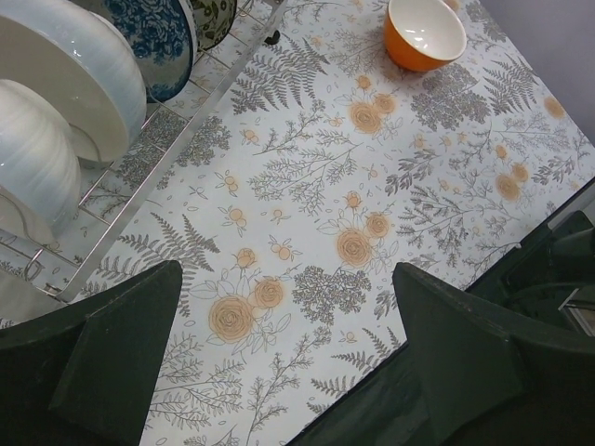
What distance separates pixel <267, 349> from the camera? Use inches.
Maybe 12.8 in.
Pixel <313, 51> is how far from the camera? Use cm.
Looks like 46.1 cm.
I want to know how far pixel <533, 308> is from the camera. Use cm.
Pixel <533, 308> sits about 43.1 cm away.
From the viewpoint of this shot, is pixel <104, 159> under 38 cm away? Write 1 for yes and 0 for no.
1
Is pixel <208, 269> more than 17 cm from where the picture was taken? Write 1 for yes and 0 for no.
1
